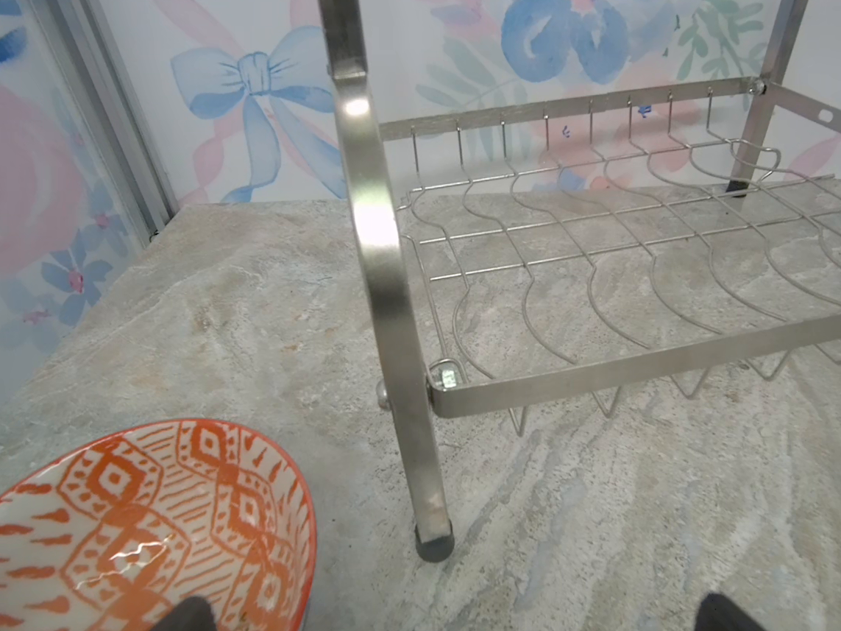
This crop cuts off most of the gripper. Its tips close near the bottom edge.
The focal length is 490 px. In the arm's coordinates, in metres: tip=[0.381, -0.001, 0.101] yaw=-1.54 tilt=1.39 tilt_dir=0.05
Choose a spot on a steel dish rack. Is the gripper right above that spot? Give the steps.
Steel dish rack: at (601, 251)
Spot straight below the gripper: below the image
Error right in the image ≈ 0.105 m
Error up in the image ≈ 0.277 m
Image right, in the arm's axes = (cos(yaw), sin(yaw)) = (cos(-1.54), sin(-1.54)) = (0.031, -1.000)
Image up, in the arm's axes = (-sin(yaw), cos(yaw)) = (1.000, 0.031)
Move = error right · image right + error up · image up = 0.105 · (0.031, -1.000) + 0.277 · (1.000, 0.031) = (0.280, -0.096) m
New position = tip + move = (0.381, -0.001) + (0.280, -0.096) = (0.661, -0.097) m
Distance to move = √(0.280² + (-0.096)²) = 0.296 m
Lined up (within 0.02 m)? 0.296 ≥ 0.02, so no
